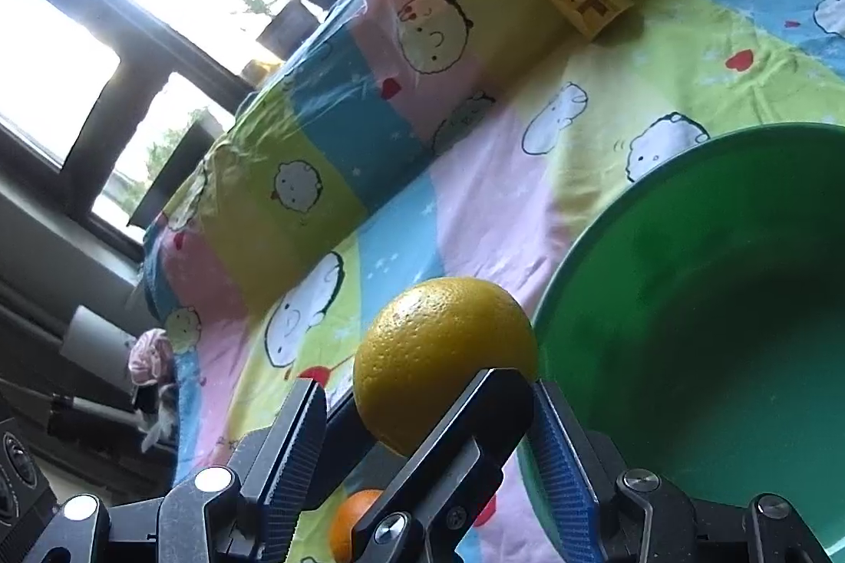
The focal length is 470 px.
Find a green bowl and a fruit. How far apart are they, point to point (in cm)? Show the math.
Green bowl: at (788, 355), depth ~ 17.4 cm
Fruit: at (443, 355), depth ~ 11.8 cm
Difference across the image ~ 17.1 cm
Depth difference = 17.4 - 11.8 = 5.6 cm
Straight-line distance = sqrt(difference across the image**2 + depth difference**2) = sqrt(17.1**2 + 5.6**2) = 18.0 cm
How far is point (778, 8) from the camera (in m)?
0.278
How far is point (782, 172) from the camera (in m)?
0.169
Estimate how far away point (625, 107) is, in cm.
34.8
